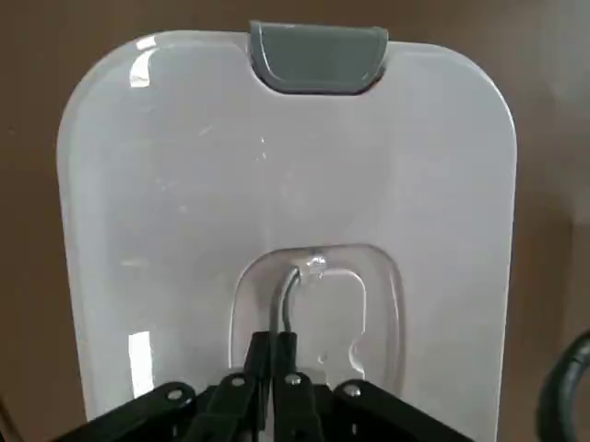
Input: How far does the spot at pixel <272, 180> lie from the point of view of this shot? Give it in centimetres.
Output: ~17.3 centimetres
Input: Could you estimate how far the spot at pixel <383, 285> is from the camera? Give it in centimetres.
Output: ~19.6 centimetres
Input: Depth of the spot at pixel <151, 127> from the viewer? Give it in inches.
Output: ~6.2 inches
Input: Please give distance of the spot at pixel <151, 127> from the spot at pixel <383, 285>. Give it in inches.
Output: ~5.5 inches
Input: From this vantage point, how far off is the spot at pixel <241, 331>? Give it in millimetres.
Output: ~183 millimetres
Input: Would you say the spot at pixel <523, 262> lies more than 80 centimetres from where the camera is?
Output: no
